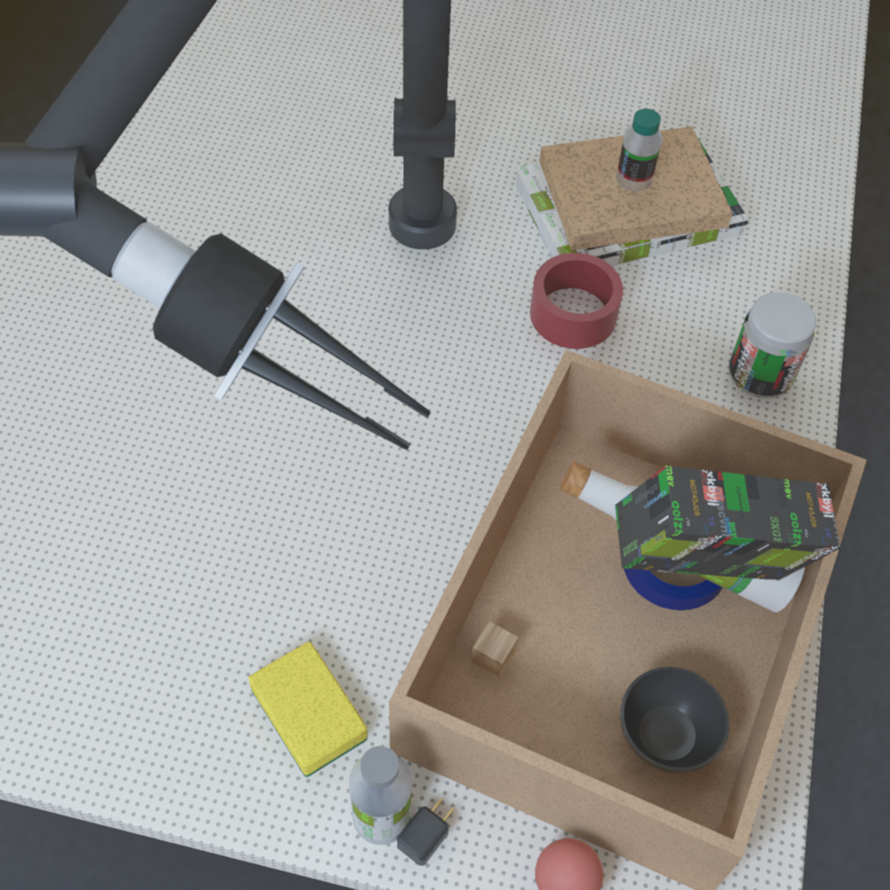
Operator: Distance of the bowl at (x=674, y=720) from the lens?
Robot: 113.6 centimeters
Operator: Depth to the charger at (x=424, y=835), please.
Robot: 105.2 centimeters
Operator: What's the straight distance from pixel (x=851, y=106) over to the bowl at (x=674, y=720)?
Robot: 88.7 centimeters
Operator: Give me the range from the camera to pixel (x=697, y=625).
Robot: 119.3 centimeters
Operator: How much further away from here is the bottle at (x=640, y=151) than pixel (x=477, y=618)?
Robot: 19.8 centimeters
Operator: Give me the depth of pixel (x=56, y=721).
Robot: 112.5 centimeters
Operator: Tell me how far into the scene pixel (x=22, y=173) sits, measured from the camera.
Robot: 79.6 centimeters
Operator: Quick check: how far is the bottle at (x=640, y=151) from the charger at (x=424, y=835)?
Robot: 77.1 centimeters
